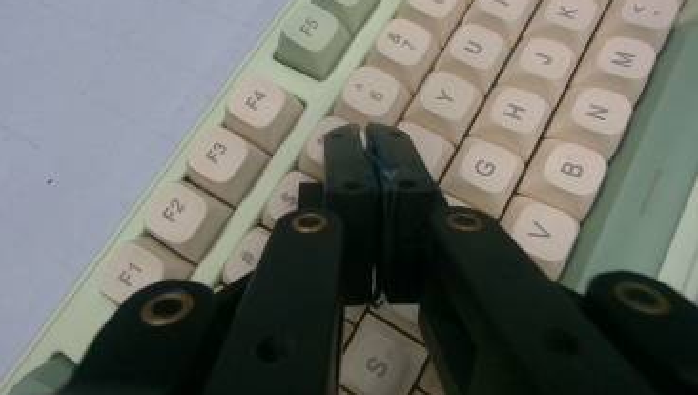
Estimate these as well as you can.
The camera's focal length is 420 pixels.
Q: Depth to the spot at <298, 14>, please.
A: 12.4cm
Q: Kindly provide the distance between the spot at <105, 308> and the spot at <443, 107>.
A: 10.8cm
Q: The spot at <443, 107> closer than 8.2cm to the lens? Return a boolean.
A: false
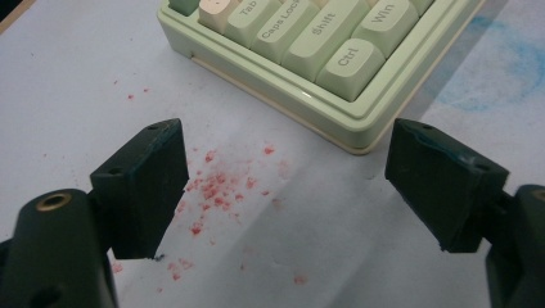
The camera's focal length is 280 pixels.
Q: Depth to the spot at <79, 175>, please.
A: 16.9cm
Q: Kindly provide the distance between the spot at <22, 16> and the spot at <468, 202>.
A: 41.1cm
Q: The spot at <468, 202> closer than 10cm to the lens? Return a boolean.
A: true
